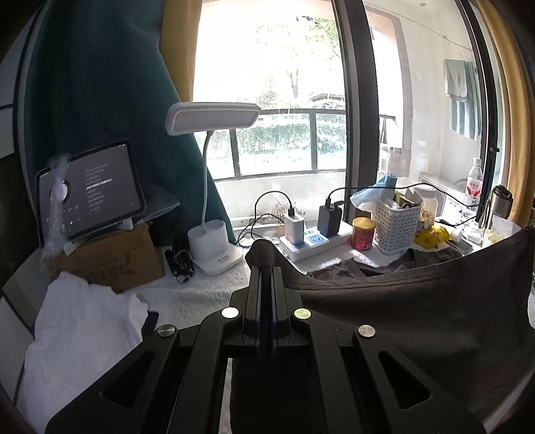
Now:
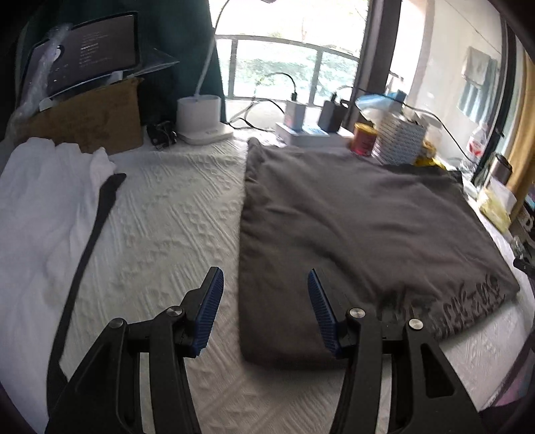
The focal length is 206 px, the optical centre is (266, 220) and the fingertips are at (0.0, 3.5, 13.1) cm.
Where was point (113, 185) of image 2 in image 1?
[151, 326]
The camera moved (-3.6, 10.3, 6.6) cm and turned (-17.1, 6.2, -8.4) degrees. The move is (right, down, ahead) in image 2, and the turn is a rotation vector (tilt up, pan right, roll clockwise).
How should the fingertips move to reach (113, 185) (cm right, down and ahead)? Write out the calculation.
Same point in image 1: (151, 326)
Lens distortion: too large to triangulate
Depth by eye ≈ 20.8 cm
Right of the camera ≈ -19.5 cm
Down from the camera ≈ -4.5 cm
Offset = (right, down, depth) - fingertips = (-19.5, -4.5, 20.8) - (0.0, 3.5, 13.1) = (-19.5, -8.0, 7.7) cm
If I closed now, would that point be between the fingertips? no
